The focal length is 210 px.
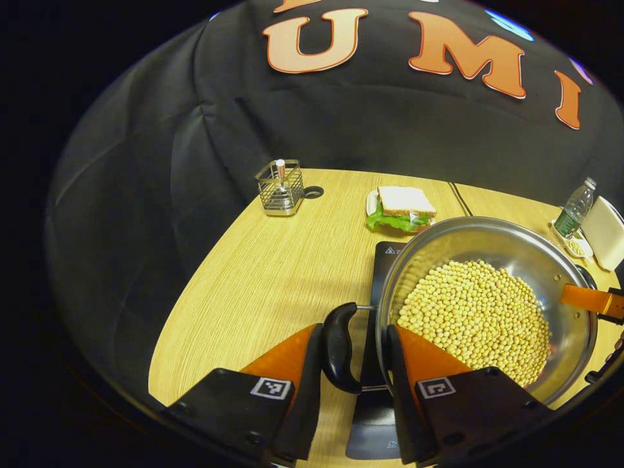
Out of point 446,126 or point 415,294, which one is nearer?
point 415,294

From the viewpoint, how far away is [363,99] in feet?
1.495

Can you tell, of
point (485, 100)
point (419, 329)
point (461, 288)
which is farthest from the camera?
point (485, 100)

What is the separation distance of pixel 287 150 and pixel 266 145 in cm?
8.0

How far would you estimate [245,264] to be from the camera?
394mm

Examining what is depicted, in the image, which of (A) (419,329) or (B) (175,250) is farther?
(B) (175,250)

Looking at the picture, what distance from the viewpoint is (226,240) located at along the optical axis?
0.463 meters

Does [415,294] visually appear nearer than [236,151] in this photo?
Yes

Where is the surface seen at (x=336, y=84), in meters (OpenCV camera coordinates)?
(0.041, -0.475, 0.434)

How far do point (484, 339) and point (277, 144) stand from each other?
2.480 ft

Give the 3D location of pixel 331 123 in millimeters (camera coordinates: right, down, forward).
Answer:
(42, -377, 545)

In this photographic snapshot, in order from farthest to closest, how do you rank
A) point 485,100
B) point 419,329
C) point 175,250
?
point 175,250 > point 485,100 > point 419,329

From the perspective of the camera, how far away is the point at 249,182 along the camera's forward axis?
30.29 inches

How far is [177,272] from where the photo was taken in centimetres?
60.5

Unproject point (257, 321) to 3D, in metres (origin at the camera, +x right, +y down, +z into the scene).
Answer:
(-0.093, 0.154, 0.295)

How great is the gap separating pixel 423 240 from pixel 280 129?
0.612 metres

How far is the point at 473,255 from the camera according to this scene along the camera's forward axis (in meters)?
0.207

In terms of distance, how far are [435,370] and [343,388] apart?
6.1cm

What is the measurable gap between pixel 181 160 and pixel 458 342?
804mm

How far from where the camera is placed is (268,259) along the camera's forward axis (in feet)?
1.302

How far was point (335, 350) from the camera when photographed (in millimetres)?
110

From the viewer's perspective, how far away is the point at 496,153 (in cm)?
41.2

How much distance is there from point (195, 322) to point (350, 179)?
1.892ft
